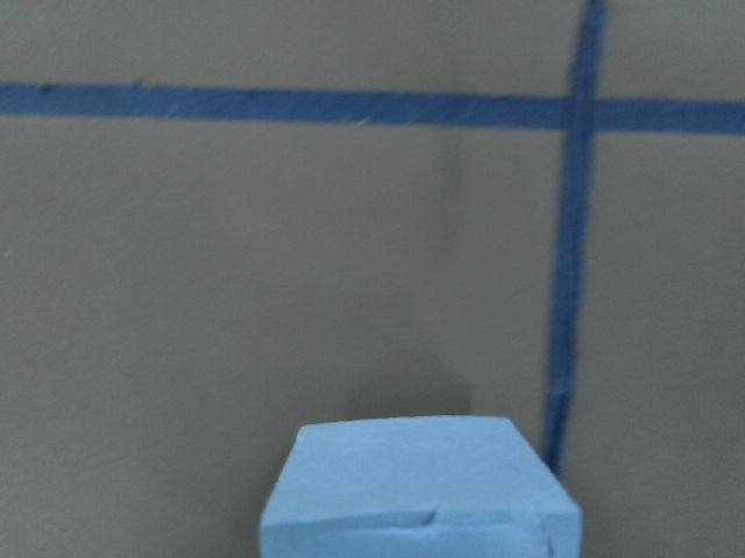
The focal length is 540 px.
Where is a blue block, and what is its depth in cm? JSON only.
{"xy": [423, 487], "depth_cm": 12.5}
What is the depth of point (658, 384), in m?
0.177
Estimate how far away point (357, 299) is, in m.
0.177
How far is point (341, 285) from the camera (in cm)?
17.7
